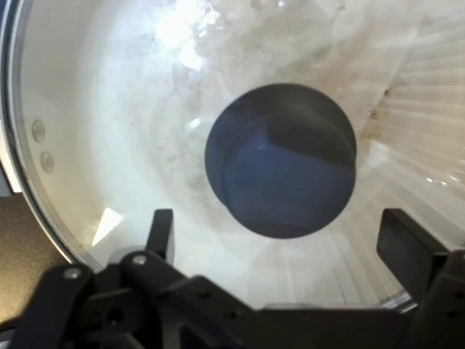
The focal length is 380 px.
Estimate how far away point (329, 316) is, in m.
0.094
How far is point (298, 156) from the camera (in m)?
0.141
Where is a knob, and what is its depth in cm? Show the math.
Pixel: (282, 157)
Opposite edges: (280, 83), (280, 238)
Apparent span = 238 - 83 = 155 px
Actual span ≈ 6.3 cm
Distance from the camera = focal length · actual span / apparent span = 380 · 6.3 / 155 = 15.4 cm
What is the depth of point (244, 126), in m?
0.147
